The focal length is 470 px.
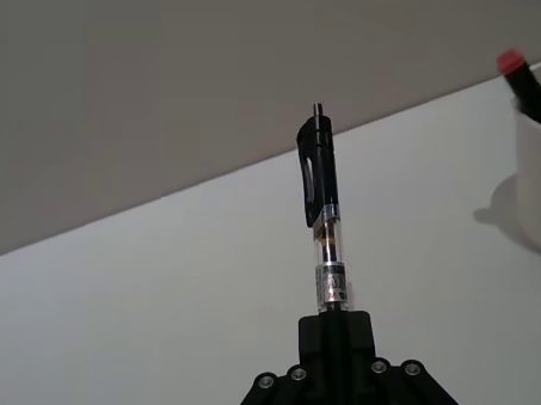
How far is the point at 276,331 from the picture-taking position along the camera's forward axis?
1.049 feet

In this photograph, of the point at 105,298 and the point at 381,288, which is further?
the point at 105,298

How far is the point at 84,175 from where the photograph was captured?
1.366 feet

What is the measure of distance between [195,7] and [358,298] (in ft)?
0.80

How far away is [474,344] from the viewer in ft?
0.92

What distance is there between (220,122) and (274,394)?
11.86 inches

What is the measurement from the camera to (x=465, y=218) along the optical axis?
346mm

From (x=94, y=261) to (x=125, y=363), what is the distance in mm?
109

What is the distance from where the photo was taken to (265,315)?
0.33 meters

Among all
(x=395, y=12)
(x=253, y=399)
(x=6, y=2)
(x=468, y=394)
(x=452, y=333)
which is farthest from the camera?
(x=395, y=12)

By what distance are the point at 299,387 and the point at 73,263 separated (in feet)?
1.03

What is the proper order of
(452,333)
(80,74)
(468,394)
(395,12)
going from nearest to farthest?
1. (468,394)
2. (452,333)
3. (80,74)
4. (395,12)

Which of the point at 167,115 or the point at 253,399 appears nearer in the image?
the point at 253,399

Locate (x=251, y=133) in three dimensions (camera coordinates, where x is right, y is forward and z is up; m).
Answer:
(-0.017, 0.432, 0.064)

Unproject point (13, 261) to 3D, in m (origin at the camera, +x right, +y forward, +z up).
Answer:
(-0.222, 0.433, -0.050)

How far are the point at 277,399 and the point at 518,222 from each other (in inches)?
10.23

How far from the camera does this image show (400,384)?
5.79 inches

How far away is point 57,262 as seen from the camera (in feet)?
1.37

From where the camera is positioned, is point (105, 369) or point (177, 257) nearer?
point (105, 369)

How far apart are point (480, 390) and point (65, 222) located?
0.36 metres

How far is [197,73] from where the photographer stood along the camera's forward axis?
383 mm

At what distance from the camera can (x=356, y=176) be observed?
0.40 m

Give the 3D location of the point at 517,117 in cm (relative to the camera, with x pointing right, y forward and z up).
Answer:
(13.9, 24.9, 4.8)
